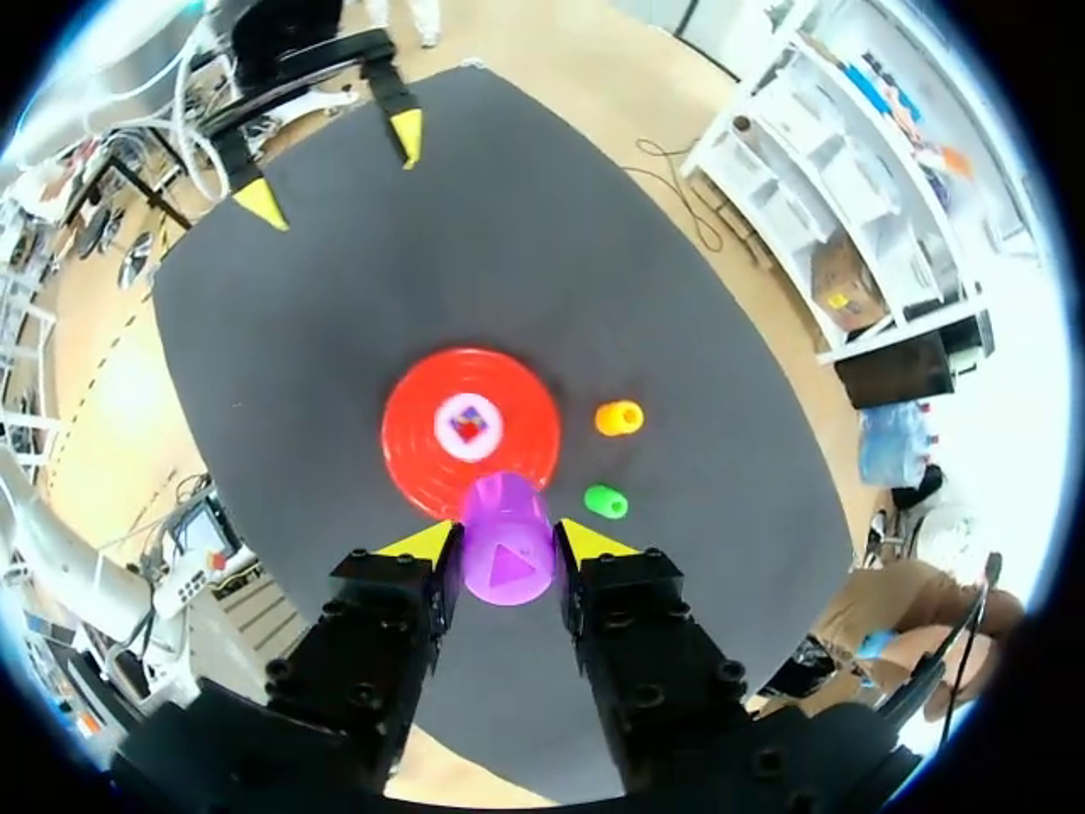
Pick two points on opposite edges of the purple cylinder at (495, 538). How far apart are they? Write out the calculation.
Actual size: about 2.5 cm
Edges: (465, 539), (552, 537)
Size in the image = sqrt((552 - 465)^2 + (539 - 537)^2) = 87 px
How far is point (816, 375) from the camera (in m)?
1.264
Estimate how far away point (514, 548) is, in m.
0.092
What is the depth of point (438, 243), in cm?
37.5
